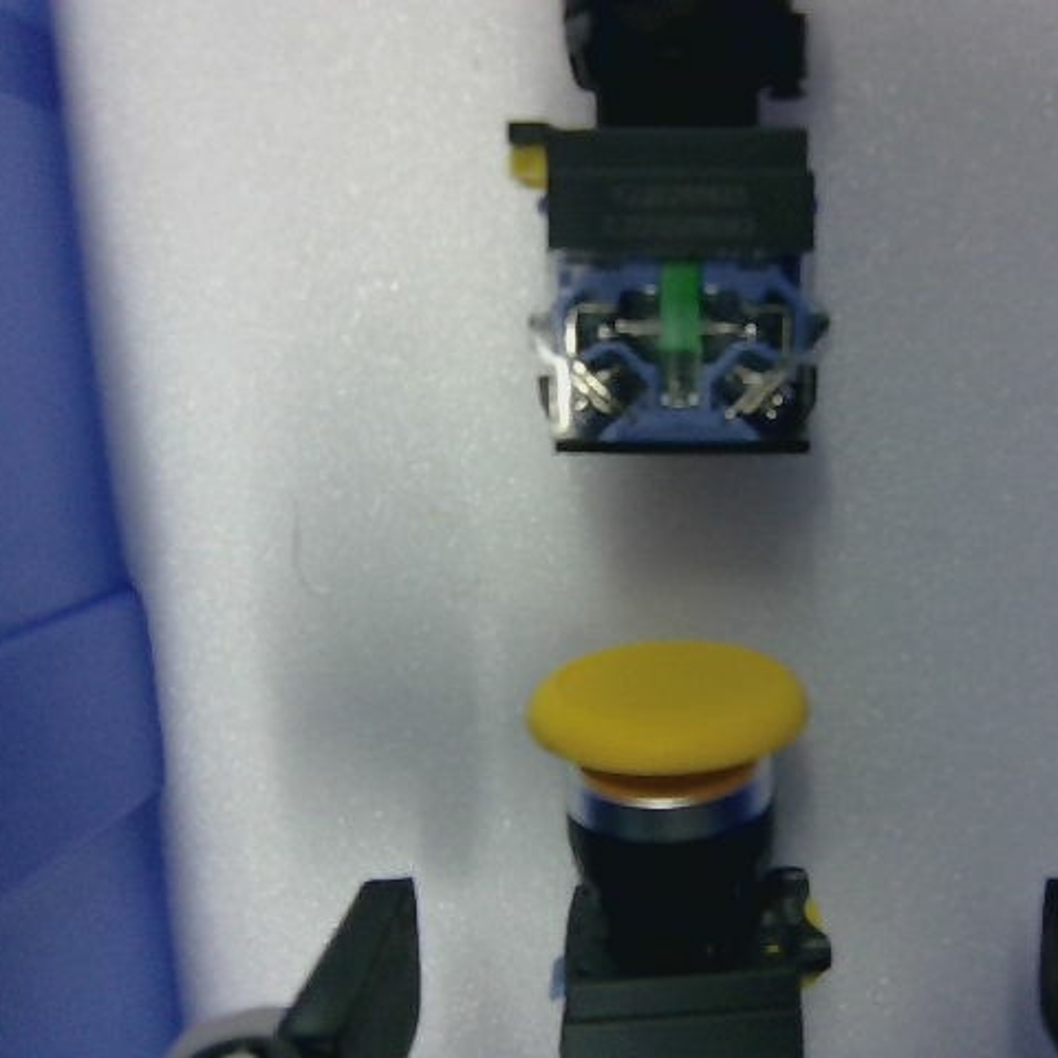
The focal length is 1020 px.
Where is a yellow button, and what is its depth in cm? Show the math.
Pixel: (642, 706)
Edges: (530, 708), (805, 708)
Apparent span = 805 - 530 = 275 px
Actual span: about 3.9 cm
Distance from the camera = focal length * actual span / apparent span = 1020 * 3.9 / 275 = 14.5 cm
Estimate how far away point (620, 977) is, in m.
0.138
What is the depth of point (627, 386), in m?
0.128
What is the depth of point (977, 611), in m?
0.162
